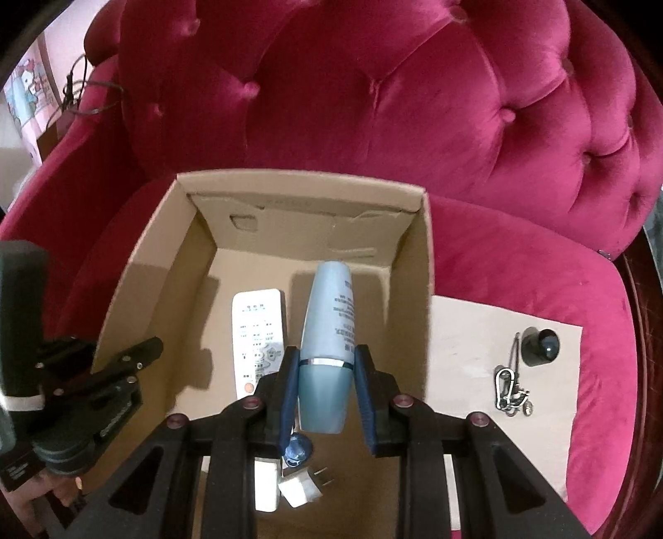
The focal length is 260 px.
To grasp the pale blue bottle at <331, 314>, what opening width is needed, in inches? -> Roughly 1.0in.
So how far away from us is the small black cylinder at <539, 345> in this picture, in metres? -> I'd say 0.189m.
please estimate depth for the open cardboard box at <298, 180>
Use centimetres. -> 17.8cm from the camera.
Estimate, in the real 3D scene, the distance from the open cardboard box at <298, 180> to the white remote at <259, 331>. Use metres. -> Roughly 0.130m.
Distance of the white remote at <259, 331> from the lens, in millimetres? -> Estimated at 216mm.
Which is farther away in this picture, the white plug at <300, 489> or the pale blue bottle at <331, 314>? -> the white plug
